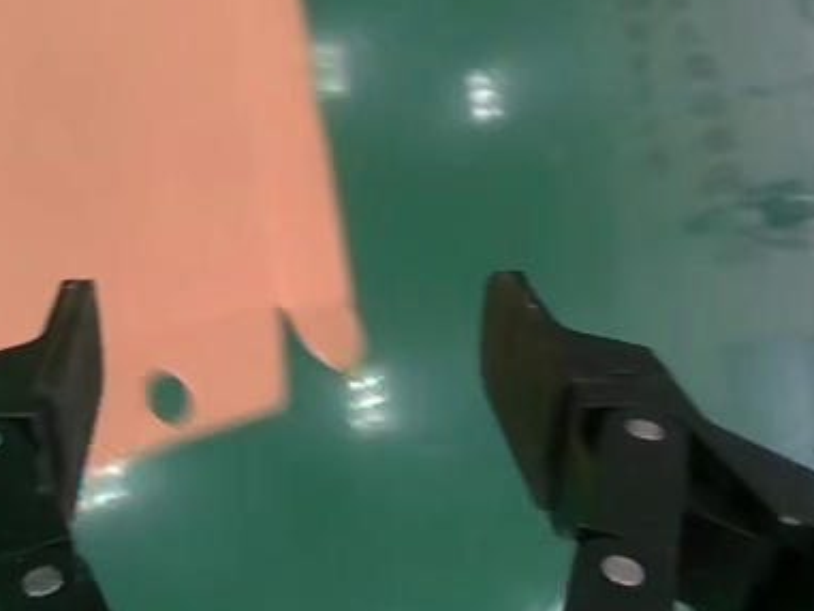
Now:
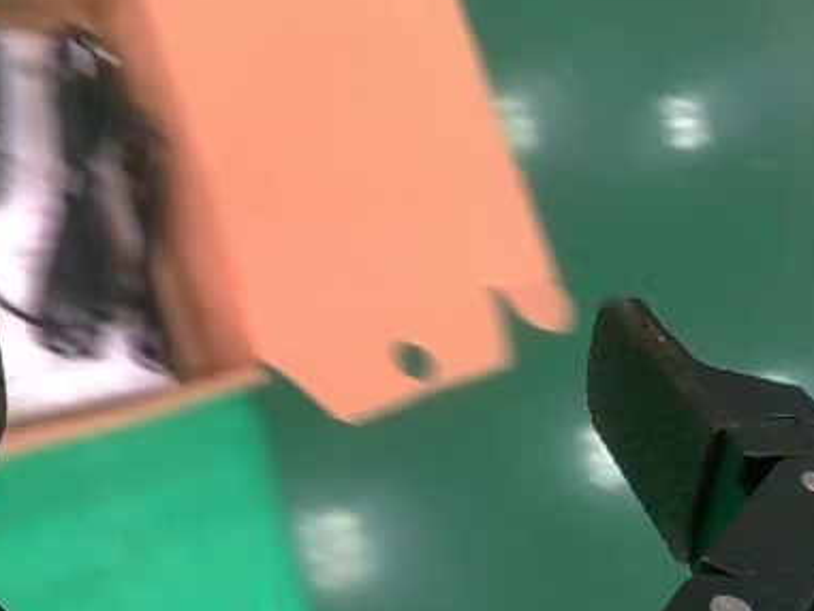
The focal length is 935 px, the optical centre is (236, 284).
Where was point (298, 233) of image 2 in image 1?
[38, 217]
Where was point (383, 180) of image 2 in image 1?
[161, 155]
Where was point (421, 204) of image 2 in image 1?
[205, 190]
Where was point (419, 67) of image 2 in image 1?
[225, 15]
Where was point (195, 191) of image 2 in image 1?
out of view
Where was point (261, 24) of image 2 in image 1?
out of view
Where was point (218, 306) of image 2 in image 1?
out of view
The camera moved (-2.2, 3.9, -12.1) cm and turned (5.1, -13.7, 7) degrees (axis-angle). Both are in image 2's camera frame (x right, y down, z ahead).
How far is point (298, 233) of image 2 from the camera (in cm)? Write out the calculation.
Same point in image 1: (38, 217)
Lens distortion: small
Corrected for the turn = (38, 217) rotated by (-5.1, 13.7, -7) degrees = (263, 312)
Parallax in y = 312 − 233 = 79 px
Pixels from centre = 312 − 284 = 28 px
Depth = (focal length × move down − pixels from centre × move ahead) / parallax = (935 × 3.9 − 28 × (-12.1)) / 79 = (3646.5 − (-338.8)) / 79 = 3985.3 / 79 = 50.4 cm
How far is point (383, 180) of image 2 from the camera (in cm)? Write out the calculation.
Same point in image 1: (161, 155)
Lens distortion: small
Corrected for the turn = (161, 155) rotated by (-5.1, 13.7, -7) degrees = (375, 235)
Parallax in y = 235 − 180 = 55 px
Pixels from centre = 235 − 284 = -49 px
Depth = (focal length × move down − pixels from centre × move ahead) / parallax = (935 × 3.9 − (-49) × (-12.1)) / 55 = (3646.5 − 592.9) / 55 = 3053.6 / 55 = 55.5 cm
